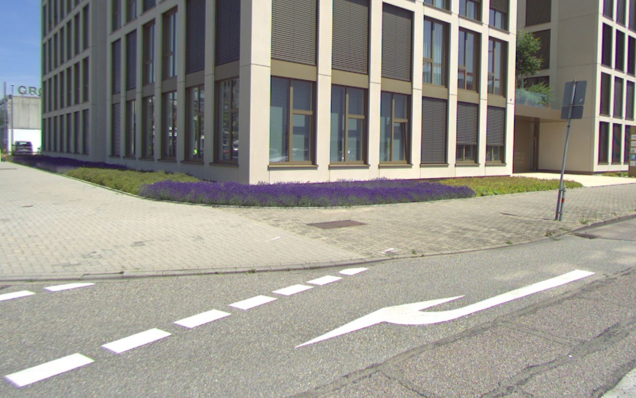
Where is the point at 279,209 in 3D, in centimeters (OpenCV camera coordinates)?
(-95, 26, 1169)

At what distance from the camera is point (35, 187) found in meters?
16.0

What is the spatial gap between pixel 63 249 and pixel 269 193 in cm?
567

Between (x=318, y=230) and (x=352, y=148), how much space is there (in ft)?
32.8

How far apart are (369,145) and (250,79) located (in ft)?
19.4

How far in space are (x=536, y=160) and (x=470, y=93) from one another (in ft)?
54.9

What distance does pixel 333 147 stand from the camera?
18.2 meters

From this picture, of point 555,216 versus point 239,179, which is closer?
point 555,216

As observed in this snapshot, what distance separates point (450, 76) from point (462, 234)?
14143mm

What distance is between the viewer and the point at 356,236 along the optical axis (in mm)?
8856

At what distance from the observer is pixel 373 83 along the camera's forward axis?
18.6 m

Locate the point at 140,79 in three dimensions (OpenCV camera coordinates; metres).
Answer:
(-9.00, -5.81, 23.46)

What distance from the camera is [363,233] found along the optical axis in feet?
30.2

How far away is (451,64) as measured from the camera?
2177cm

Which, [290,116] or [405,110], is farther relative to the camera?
[405,110]

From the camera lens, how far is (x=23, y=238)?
26.3ft

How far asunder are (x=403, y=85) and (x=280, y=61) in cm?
641

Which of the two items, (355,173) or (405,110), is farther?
(405,110)

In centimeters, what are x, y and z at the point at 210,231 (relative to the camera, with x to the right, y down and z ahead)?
(-204, 59, 900)

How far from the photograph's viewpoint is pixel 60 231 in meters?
8.69

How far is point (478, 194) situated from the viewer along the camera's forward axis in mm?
16957

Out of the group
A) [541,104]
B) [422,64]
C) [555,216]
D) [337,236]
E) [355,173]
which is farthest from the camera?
[541,104]

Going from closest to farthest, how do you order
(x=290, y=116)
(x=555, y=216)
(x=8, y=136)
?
(x=555, y=216) → (x=290, y=116) → (x=8, y=136)
